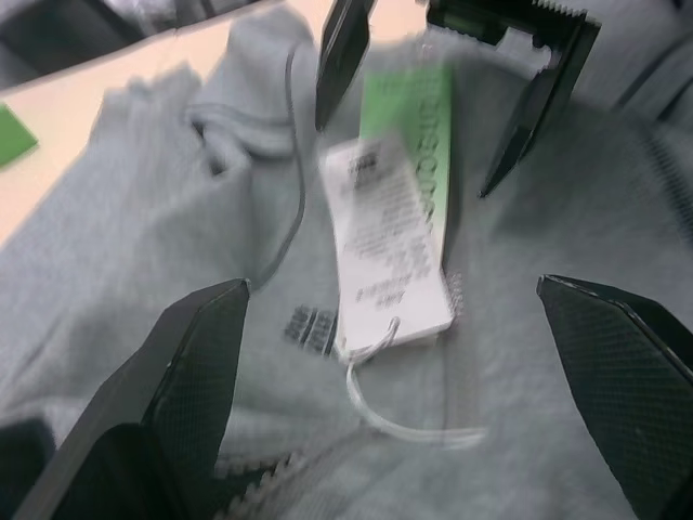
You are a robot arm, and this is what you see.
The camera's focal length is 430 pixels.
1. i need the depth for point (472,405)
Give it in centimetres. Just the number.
13.6
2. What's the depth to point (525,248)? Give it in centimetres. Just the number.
16.9
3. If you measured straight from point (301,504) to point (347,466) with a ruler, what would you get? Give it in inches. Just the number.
0.7
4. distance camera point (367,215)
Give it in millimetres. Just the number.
198
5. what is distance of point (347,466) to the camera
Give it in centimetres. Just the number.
13.2
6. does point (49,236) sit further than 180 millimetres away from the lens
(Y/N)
Y
